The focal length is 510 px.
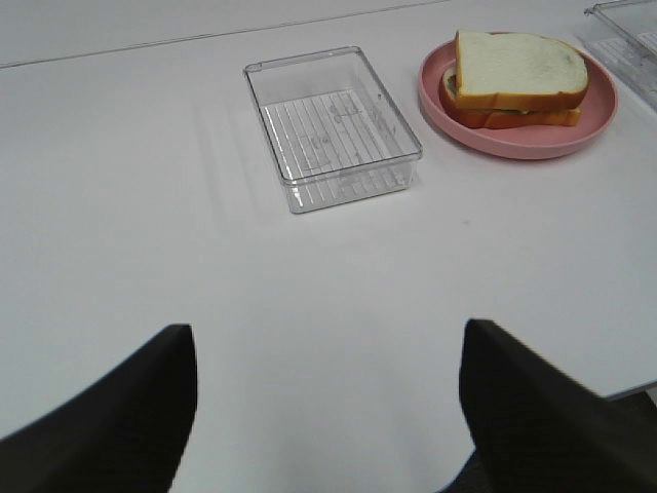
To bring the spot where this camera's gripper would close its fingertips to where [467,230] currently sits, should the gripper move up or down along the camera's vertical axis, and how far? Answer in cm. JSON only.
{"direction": "up", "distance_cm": 2.6}

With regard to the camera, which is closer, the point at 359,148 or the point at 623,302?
the point at 623,302

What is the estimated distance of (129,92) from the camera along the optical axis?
0.60m

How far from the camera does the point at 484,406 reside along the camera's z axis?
107 mm

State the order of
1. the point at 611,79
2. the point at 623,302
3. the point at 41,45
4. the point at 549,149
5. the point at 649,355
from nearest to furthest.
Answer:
the point at 649,355, the point at 623,302, the point at 549,149, the point at 611,79, the point at 41,45

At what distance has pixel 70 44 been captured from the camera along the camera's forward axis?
0.67 meters

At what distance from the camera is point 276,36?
0.68 metres

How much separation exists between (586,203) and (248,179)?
0.32m

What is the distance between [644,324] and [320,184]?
28.1cm

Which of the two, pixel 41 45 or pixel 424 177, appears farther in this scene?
pixel 41 45

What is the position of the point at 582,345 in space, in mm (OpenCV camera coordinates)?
(193, 92, 385)

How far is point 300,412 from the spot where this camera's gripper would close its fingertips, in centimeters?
25.4

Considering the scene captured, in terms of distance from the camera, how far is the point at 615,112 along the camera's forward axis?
1.701 ft

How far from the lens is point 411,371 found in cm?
37.3

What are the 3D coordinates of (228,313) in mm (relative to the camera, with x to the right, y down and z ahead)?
(-78, 72, 405)

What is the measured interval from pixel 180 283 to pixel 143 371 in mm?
343

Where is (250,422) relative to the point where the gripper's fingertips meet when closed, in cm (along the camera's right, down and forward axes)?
(-5.2, 10.4, 22.9)

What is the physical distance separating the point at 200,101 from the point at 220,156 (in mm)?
101

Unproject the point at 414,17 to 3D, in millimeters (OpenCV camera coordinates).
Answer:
(121, -285, 706)

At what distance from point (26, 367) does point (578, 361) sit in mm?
407

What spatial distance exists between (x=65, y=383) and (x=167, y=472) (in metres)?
0.32

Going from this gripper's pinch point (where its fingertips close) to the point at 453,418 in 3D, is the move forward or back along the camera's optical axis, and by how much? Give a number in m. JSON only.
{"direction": "forward", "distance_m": 0.230}

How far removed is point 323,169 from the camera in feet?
1.68

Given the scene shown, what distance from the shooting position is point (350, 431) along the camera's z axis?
0.34m

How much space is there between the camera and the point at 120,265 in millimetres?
436

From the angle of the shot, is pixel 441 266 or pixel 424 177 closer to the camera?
pixel 441 266

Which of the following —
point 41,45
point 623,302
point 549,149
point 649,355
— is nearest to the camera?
point 649,355
